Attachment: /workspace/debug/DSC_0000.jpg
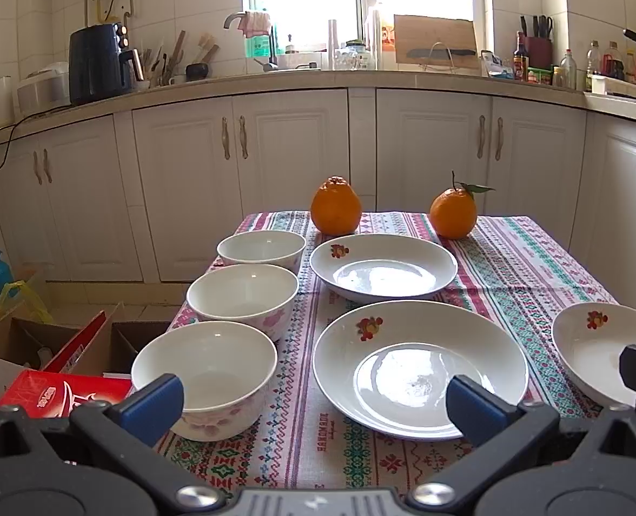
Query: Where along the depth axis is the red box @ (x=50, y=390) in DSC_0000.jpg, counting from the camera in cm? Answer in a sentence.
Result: It's roughly 50.7 cm from the lens.
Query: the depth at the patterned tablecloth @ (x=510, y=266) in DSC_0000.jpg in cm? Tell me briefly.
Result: Close to 54.6 cm.
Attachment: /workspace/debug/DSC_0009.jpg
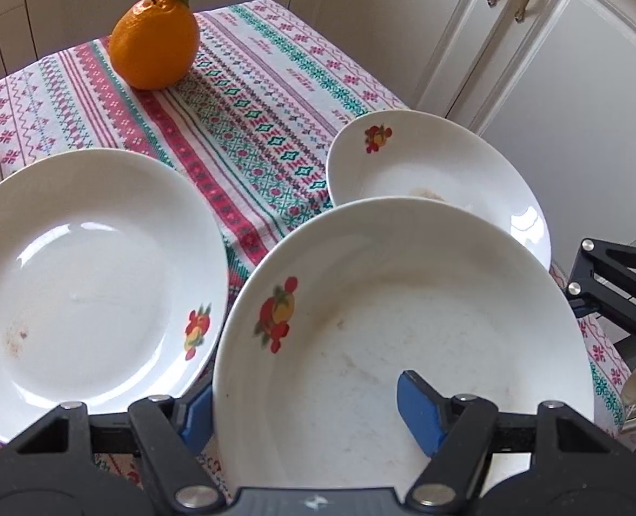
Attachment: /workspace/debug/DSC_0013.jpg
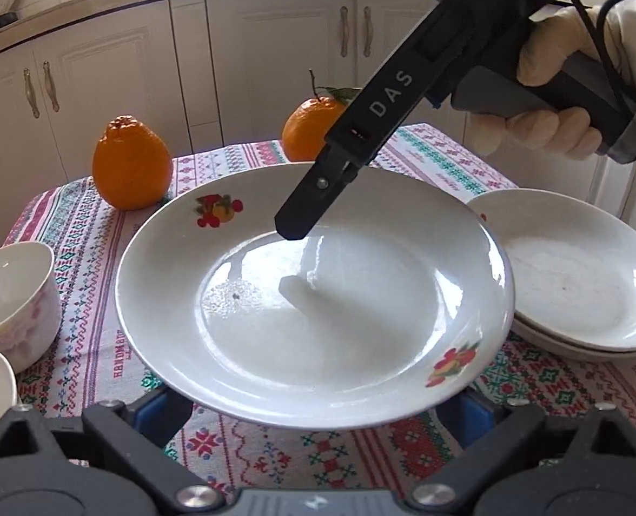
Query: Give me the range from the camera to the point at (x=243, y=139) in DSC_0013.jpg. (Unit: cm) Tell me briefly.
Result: Close to 106.2 cm.
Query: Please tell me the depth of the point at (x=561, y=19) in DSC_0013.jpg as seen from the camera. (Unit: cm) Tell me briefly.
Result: Somewhere near 14.8 cm.
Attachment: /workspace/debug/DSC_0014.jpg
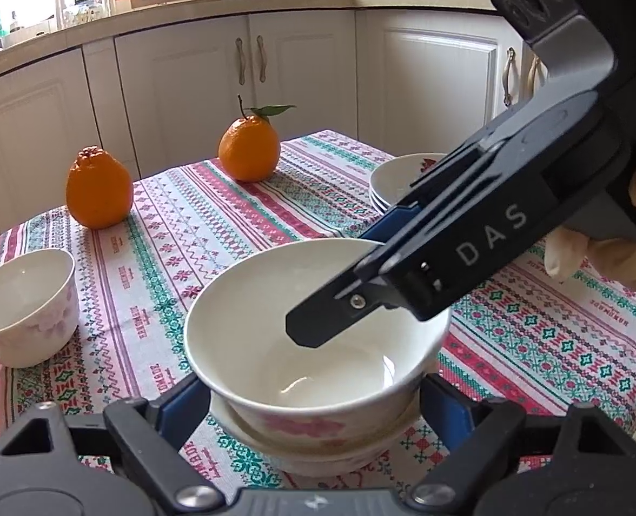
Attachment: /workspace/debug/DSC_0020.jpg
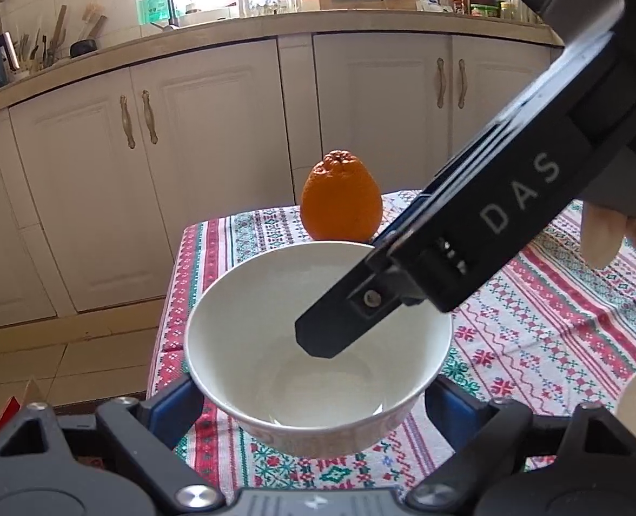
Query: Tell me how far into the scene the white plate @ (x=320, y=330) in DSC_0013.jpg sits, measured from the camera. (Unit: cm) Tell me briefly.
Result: Roughly 17.4 cm from the viewpoint.
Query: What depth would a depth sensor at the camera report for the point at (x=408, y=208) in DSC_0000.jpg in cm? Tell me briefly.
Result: Depth: 133.5 cm.
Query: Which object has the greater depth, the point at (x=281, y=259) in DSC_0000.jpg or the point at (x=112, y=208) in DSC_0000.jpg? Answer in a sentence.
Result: The point at (x=112, y=208) in DSC_0000.jpg is the more distant one.
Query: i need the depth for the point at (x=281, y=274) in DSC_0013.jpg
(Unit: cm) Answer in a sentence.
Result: The point at (x=281, y=274) in DSC_0013.jpg sits about 20.2 cm away.
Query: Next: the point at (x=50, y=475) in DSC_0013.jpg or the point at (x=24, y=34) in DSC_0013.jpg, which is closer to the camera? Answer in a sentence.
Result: I'd say the point at (x=50, y=475) in DSC_0013.jpg.
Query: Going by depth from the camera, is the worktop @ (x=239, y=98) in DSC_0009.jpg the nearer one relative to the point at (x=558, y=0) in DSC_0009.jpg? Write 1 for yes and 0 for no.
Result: 1
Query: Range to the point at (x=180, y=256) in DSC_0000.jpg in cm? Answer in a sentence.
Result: It's 147.9 cm away.
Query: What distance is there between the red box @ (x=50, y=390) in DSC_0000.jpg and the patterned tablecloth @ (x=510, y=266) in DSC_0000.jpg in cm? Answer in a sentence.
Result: I get 73.0 cm.
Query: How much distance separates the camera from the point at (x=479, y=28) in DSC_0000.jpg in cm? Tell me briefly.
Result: Maybe 152.9 cm.
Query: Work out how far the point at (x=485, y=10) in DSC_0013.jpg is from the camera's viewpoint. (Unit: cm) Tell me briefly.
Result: 13.8 cm, roughly.
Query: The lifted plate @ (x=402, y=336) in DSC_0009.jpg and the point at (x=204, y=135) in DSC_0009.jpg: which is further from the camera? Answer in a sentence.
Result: It would be the point at (x=204, y=135) in DSC_0009.jpg.
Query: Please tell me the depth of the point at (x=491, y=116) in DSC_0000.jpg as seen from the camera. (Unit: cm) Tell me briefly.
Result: About 117.9 cm.
